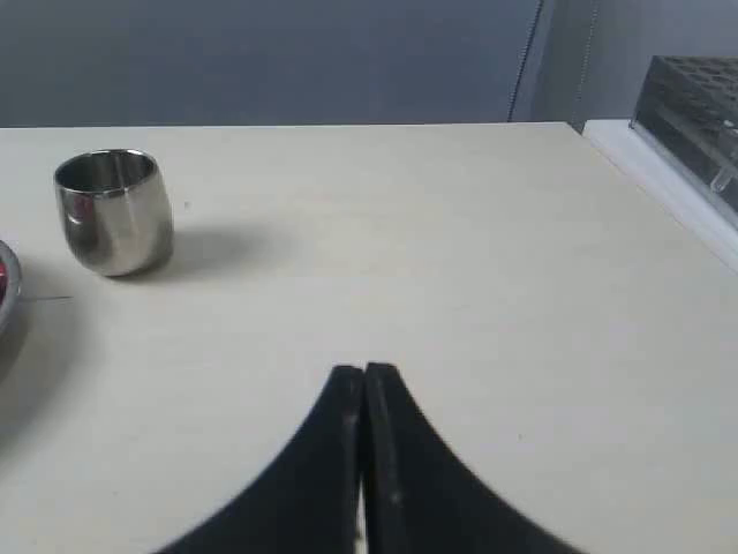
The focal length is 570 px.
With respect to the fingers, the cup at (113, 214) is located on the left.
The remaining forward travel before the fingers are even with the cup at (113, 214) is 269 mm.
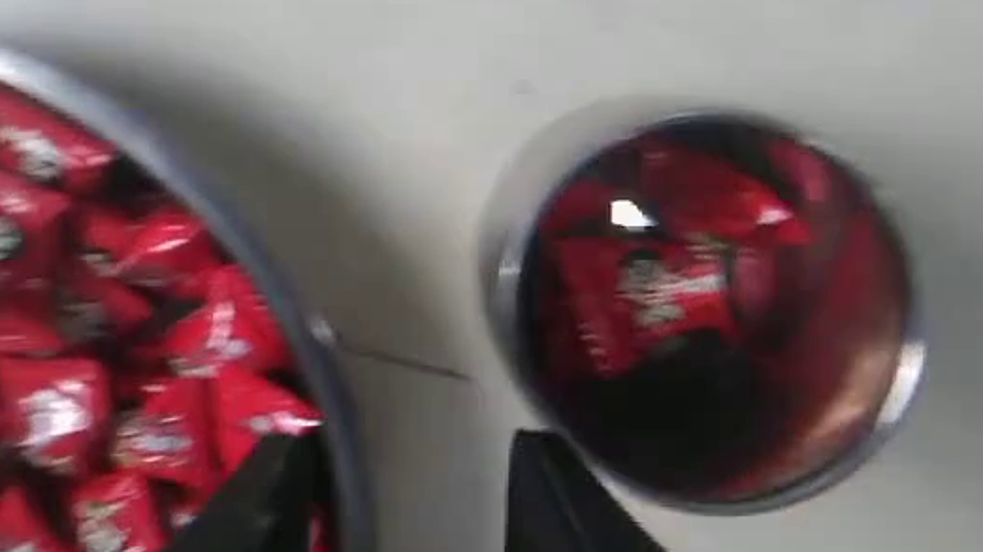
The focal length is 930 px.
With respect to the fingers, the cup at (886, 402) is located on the right.
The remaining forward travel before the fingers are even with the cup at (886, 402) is 30 mm.
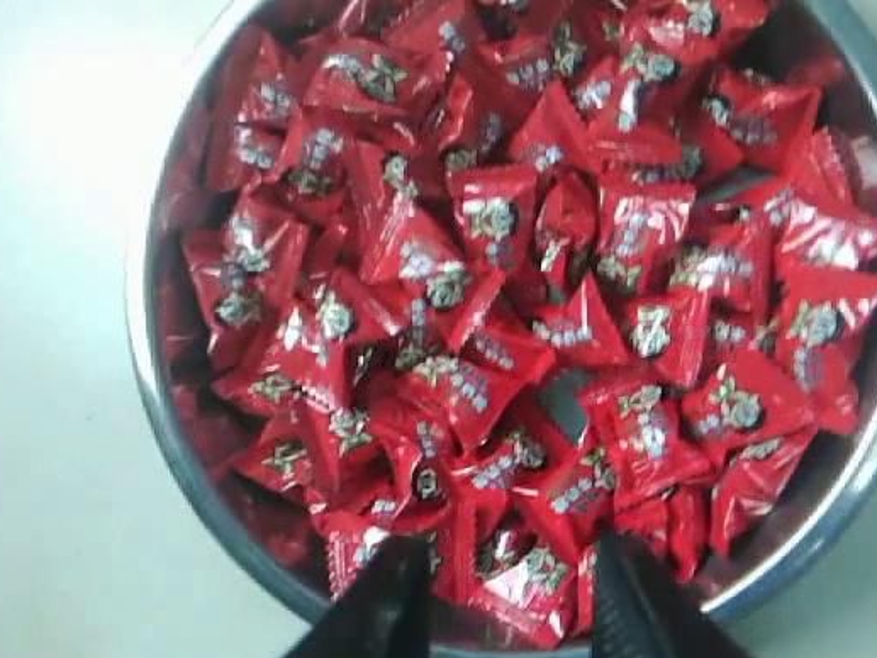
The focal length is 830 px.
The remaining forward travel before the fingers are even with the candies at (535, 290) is 156 mm.
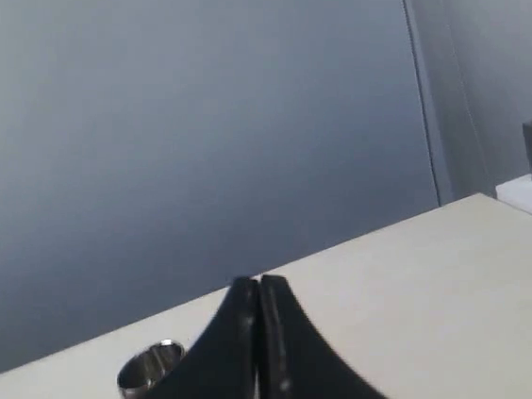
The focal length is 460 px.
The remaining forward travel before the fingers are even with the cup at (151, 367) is 278 mm.
